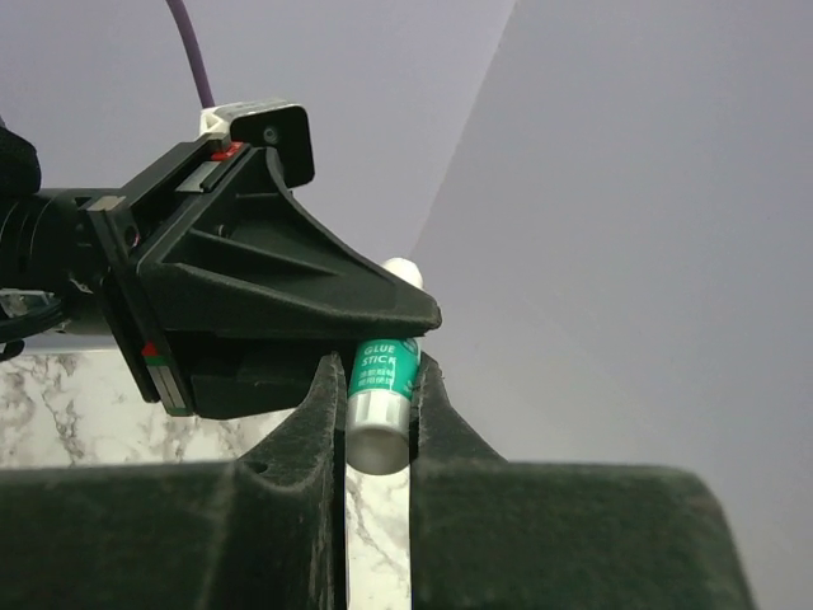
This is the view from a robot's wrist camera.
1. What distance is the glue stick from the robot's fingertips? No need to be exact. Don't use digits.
two centimetres
